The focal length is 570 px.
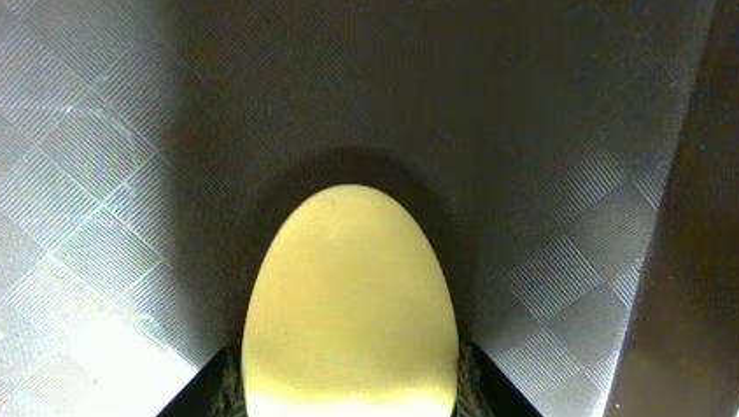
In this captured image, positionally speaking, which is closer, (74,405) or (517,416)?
(517,416)

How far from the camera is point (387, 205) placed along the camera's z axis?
3.33 inches

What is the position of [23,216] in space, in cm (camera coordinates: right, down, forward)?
(-5.3, 0.1, 8.4)

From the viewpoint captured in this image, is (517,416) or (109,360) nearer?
(517,416)

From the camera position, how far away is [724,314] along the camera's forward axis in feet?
0.282

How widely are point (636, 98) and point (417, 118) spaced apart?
3.2 cm

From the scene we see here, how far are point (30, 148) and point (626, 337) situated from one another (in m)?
0.099

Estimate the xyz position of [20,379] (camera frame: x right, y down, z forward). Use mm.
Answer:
(-60, 29, 95)

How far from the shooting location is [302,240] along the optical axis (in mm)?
85

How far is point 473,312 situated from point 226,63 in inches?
2.17

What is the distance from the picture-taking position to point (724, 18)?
7.8 cm

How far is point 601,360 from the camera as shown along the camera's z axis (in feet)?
0.329

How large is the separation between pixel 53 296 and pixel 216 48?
49 mm

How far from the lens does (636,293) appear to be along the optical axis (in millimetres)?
96

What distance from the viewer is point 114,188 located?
83 mm

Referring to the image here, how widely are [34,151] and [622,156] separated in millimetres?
87

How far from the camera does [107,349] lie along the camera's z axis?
0.307ft

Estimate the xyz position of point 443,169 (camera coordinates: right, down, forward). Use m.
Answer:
(0.011, -0.006, 0.085)

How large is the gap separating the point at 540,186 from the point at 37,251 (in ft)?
0.257

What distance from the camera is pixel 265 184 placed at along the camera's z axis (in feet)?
0.277
